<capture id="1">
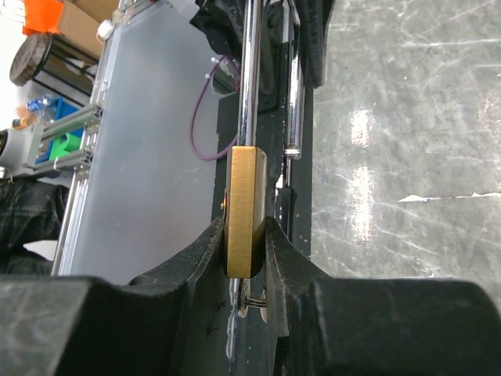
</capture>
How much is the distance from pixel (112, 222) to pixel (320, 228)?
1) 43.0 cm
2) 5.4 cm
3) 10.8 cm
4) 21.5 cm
1
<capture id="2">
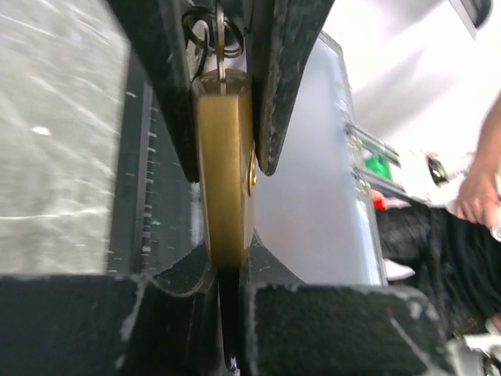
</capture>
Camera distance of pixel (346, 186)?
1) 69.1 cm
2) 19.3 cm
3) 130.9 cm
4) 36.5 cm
1
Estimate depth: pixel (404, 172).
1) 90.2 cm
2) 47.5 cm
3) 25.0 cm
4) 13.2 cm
1
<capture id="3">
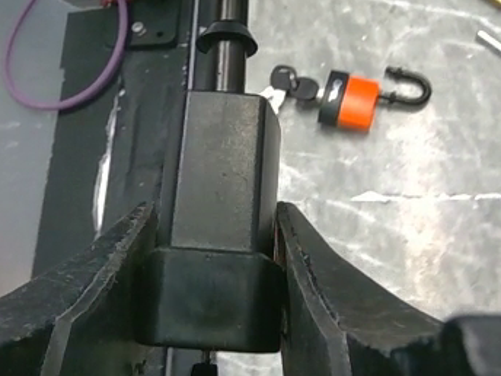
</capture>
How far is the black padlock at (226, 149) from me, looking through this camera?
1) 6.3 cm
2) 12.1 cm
2
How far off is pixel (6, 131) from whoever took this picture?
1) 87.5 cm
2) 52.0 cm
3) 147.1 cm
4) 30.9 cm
2
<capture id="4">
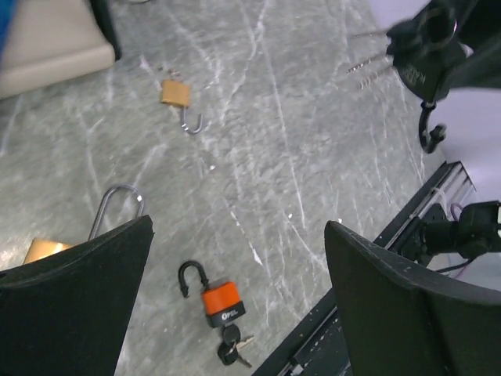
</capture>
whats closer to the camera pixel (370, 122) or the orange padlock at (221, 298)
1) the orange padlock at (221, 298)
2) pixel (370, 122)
1
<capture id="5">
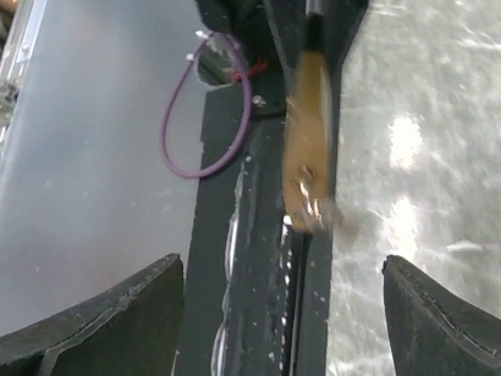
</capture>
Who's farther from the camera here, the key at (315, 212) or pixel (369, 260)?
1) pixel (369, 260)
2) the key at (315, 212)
1
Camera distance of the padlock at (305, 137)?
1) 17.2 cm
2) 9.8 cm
1
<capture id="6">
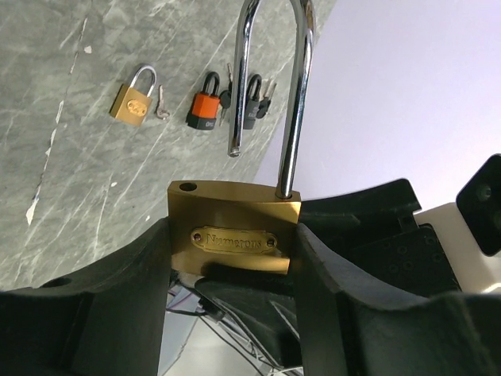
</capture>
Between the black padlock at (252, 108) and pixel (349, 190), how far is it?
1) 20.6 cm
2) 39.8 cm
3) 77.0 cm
2
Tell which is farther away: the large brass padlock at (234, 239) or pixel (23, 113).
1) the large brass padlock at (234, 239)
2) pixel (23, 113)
2
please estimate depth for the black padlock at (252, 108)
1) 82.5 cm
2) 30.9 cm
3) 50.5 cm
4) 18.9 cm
3
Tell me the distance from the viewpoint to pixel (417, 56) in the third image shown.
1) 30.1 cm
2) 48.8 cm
2
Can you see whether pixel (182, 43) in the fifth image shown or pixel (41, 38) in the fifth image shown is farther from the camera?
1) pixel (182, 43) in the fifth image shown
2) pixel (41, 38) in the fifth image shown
2
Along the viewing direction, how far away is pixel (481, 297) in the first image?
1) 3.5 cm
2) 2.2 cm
1
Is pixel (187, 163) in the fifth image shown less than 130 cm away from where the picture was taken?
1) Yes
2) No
1
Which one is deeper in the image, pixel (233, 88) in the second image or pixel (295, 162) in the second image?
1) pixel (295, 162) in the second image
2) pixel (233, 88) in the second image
1
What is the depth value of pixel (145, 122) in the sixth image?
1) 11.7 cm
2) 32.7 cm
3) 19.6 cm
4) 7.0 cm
2
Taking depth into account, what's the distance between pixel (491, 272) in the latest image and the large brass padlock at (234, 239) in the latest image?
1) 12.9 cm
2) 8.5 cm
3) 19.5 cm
1
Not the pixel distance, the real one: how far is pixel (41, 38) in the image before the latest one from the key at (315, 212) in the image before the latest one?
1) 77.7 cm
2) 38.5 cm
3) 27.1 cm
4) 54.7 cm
1
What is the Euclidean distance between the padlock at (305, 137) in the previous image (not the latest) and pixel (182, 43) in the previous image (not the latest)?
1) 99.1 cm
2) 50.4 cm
2
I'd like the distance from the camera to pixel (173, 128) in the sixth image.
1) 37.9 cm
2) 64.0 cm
1
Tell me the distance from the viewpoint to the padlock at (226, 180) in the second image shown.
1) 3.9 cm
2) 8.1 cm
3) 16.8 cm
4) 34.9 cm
2
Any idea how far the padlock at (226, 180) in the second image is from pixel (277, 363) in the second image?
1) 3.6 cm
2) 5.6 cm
2
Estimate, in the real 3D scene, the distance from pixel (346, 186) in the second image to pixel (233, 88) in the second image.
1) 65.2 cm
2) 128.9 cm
1
